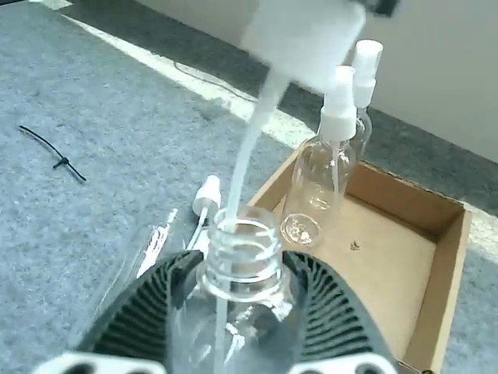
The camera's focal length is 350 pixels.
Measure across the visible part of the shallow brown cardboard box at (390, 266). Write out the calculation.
Actual size ≈ 10.3 cm
Edge pixels: (325, 239), (456, 295)
Size in pixels = √((456 − 325)² + (295 − 239)²) = 142 px
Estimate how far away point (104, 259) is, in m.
0.26
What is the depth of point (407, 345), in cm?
24.2
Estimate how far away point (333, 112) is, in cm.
21.2
